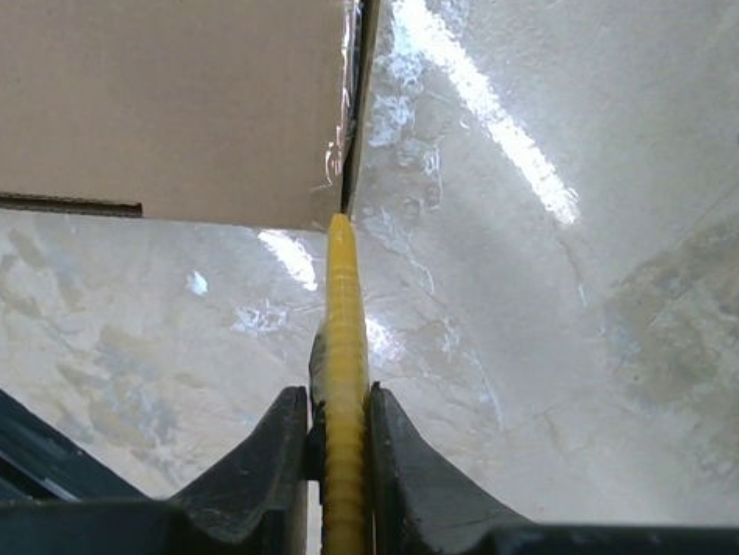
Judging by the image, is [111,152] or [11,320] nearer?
[111,152]

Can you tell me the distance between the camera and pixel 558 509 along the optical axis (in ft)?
1.045

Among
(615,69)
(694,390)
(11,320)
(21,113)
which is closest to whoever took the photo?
(21,113)

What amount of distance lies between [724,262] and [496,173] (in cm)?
11.1

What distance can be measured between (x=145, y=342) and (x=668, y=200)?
23.4cm

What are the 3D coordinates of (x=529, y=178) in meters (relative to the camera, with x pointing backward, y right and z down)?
(-0.256, 0.065, -0.040)

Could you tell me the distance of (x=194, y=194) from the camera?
18.7 cm

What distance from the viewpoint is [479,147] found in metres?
0.251

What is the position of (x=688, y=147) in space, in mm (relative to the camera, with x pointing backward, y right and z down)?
(-255, 128, -52)

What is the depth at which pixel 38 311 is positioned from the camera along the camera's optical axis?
0.265 meters

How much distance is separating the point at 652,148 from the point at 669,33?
0.139 feet

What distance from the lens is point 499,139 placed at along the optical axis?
0.821 feet

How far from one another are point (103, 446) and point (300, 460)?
233 mm

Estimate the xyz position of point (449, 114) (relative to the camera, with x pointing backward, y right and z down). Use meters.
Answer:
(-0.246, 0.031, -0.063)

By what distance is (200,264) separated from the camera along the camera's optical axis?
0.858 feet

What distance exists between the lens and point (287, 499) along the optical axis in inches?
3.18

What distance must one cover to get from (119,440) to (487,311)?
0.187m

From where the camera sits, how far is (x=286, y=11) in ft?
0.562

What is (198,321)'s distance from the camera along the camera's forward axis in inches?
10.65

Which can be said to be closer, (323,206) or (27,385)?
(323,206)

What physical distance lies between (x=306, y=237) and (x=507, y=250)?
0.282 ft

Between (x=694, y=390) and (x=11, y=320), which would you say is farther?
(x=694, y=390)

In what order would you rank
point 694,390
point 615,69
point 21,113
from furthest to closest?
point 694,390 → point 615,69 → point 21,113
